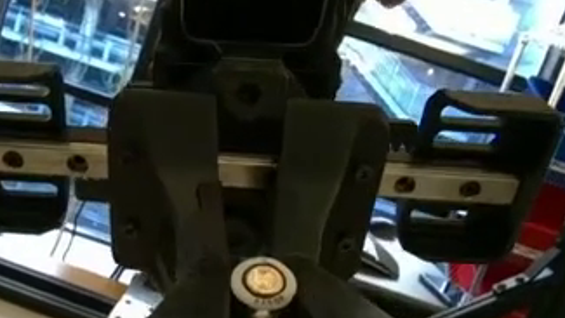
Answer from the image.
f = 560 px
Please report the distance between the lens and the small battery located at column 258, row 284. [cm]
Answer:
The small battery located at column 258, row 284 sits about 9.3 cm away.
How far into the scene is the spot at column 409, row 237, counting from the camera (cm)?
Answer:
20.5 cm or so.
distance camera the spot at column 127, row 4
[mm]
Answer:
The depth is 3067 mm.
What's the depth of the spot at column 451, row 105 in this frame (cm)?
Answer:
I'd say 18.2 cm.
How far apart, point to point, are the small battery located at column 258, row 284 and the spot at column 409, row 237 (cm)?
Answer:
Roughly 12.2 cm.
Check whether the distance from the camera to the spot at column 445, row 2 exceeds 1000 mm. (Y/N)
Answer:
Y.
